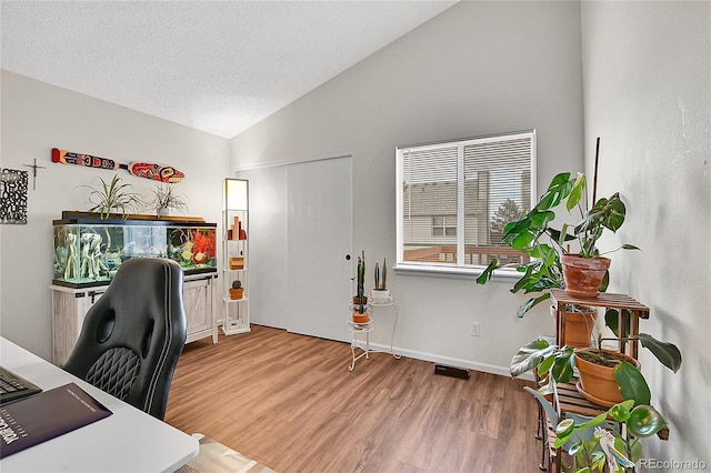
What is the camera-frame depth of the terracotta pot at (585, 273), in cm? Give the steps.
Opposite edges: (561, 262), (610, 262)
Physical span parallel to the image plane ≈ 18.0 cm
Span in the image = 610 − 561 = 49 px
Focal length ≈ 320 px
Depth = focal length × physical span ÷ span in the image = 320 × 18.0 ÷ 49 = 117.6 cm
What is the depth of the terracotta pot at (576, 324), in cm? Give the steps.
Opposite edges: (551, 313), (597, 313)
Physical span parallel to the image plane ≈ 18.4 cm
Span in the image = 597 − 551 = 46 px
Depth = focal length × physical span ÷ span in the image = 320 × 18.4 ÷ 46 = 128.0 cm
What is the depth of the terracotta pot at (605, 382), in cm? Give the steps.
Opposite edges: (576, 367), (640, 367)
Physical span parallel to the image plane ≈ 19.9 cm
Span in the image = 640 − 576 = 64 px
Depth = focal length × physical span ÷ span in the image = 320 × 19.9 ÷ 64 = 99.5 cm
